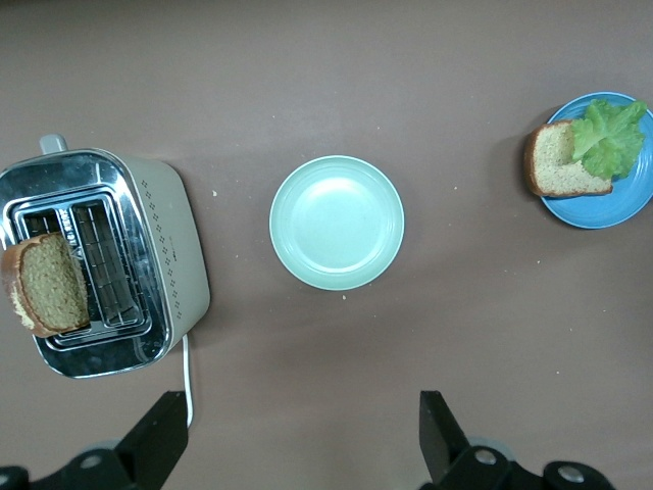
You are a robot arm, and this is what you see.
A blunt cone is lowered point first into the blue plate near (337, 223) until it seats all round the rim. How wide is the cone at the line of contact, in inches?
7.3 in
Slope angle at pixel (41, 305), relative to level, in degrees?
81°
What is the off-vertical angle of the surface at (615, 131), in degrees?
76°
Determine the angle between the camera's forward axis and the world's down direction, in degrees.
7°
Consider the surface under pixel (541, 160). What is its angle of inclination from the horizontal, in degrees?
2°
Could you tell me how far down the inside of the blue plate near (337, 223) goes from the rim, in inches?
0.6 in
